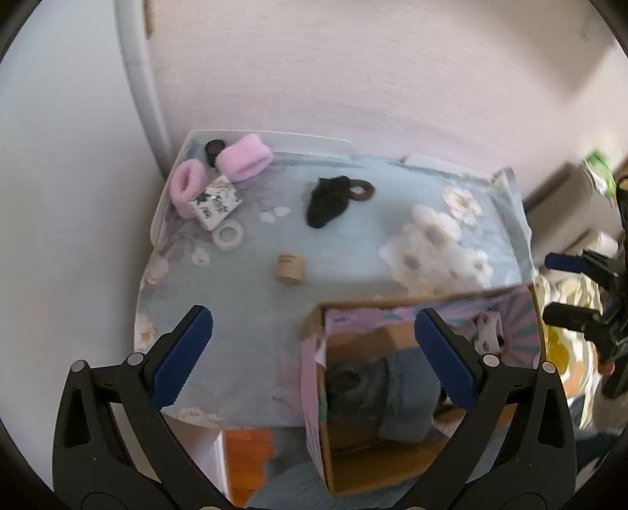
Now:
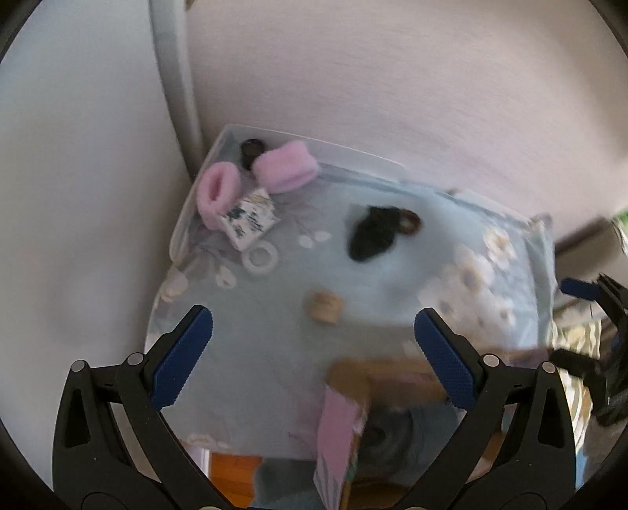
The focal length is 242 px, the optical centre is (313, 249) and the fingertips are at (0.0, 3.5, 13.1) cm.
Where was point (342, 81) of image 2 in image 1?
[279, 77]
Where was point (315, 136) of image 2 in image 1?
[266, 129]
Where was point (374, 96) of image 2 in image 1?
[309, 84]
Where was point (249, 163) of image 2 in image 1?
[213, 160]
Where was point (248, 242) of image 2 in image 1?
[216, 222]
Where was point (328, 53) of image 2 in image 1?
[263, 56]
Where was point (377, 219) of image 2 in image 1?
[328, 189]
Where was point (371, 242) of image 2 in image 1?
[325, 209]
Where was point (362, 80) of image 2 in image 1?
[296, 73]
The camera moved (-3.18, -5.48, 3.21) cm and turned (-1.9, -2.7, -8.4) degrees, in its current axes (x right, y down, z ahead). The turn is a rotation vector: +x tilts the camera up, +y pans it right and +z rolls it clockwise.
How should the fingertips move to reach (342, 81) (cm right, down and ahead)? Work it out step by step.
In image 1: (279, 77)
Lens distortion: too large to triangulate
Estimated depth ≈ 23.4 cm
Right of the camera ≈ 3.4 cm
Down from the camera ≈ -19.8 cm
From the fingertips = (right, down, depth) - fingertips = (3.4, -19.8, 23.4) - (0.0, 3.5, 13.1) = (3.4, -23.3, 10.3) cm
Would closing now pinch that exact spot? no
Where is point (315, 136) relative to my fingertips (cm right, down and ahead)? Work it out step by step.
In image 1: (266, 129)
Lens distortion: too large to triangulate
Estimated depth ≈ 31.5 cm
Right of the camera ≈ 0.3 cm
Down from the camera ≈ -15.9 cm
From the fingertips = (right, down, depth) - fingertips = (0.3, -15.9, 31.5) - (0.0, 3.5, 13.1) = (0.3, -19.4, 18.4) cm
Would closing now pinch that exact spot? no
